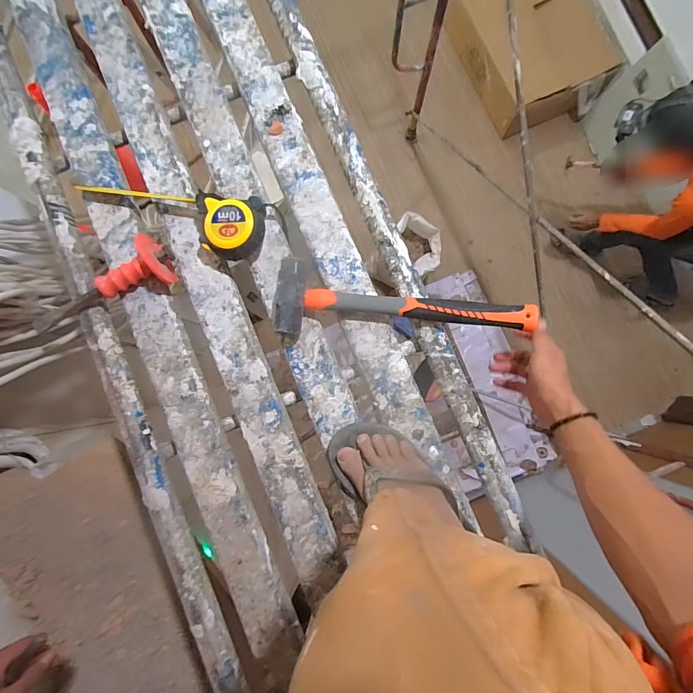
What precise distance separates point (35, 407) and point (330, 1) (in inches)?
94.86

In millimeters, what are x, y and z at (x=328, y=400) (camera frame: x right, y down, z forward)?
(-25, 78, 569)

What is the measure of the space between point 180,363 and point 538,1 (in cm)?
270.4

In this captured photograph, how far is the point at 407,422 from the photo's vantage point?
22.32 inches

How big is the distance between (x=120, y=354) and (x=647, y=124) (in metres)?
1.693

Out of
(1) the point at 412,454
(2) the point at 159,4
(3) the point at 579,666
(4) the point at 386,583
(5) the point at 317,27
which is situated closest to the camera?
(3) the point at 579,666

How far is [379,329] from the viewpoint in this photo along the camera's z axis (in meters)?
0.578

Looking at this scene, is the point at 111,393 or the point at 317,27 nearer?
the point at 111,393

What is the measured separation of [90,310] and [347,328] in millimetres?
390

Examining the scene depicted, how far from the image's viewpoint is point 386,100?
2438 millimetres

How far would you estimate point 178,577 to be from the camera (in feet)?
1.791

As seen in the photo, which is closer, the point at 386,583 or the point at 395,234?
the point at 386,583

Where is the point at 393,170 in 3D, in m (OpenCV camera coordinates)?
(0.280, -1.040, 2.328)

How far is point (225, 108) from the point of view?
2.037 feet

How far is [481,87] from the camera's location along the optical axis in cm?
229.1

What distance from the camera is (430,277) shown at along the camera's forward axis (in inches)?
90.05

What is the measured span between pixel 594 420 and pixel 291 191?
513 mm

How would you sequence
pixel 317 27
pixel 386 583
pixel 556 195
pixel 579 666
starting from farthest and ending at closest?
1. pixel 556 195
2. pixel 317 27
3. pixel 386 583
4. pixel 579 666

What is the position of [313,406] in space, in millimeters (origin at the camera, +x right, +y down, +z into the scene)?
(-47, 87, 571)

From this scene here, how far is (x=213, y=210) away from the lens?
558 mm

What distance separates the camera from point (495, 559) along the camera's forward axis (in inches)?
6.32

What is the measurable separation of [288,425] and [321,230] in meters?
0.294

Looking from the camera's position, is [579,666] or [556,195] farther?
[556,195]
